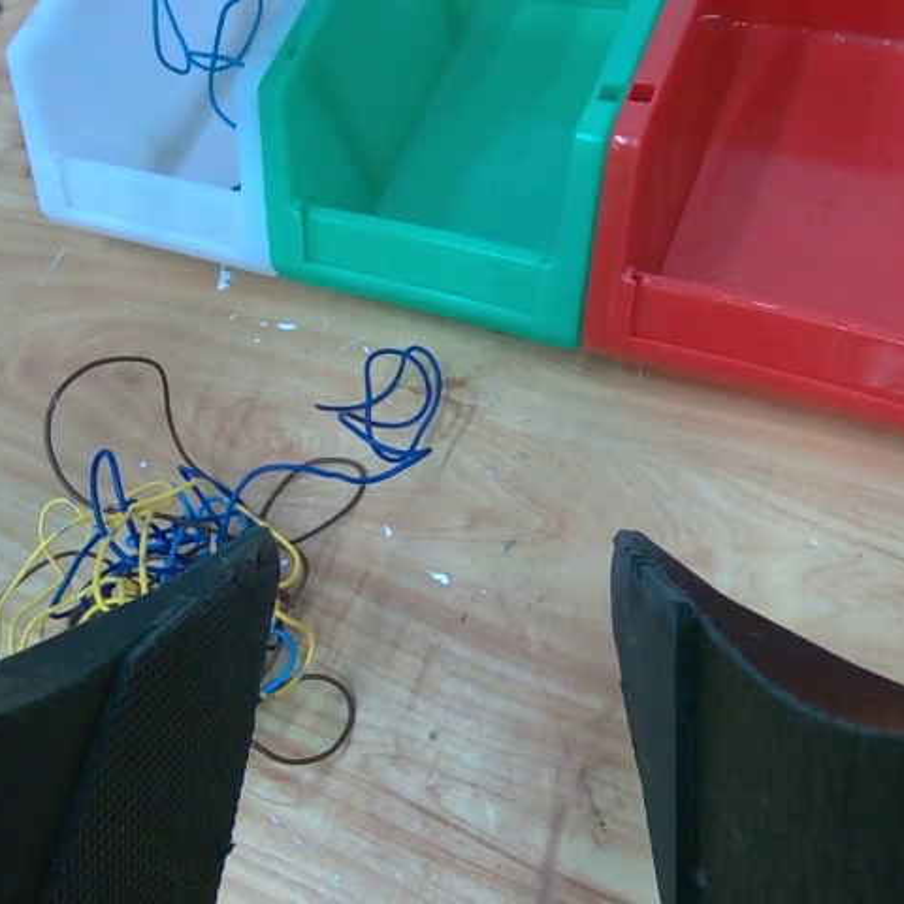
Is the white plastic bin seen at x=134, y=130 positioned to the left or right of the gripper in this frame? Reply in plain English.
Answer:
Going by the photo, left.
Is the red plastic bin seen at x=865, y=145 positioned to the left or right of the gripper in this frame? Reply in plain English.
Answer:
Going by the photo, right.
How far should the end effector advance along its axis to be level with the white plastic bin seen at x=134, y=130? Reply in plain English.
Answer:
Estimated 260 millimeters.
What's the forward offset of the red plastic bin seen at x=865, y=145 from the fingertips along the tool axis? Reply in plain English.
Answer:
Approximately 193 millimeters.
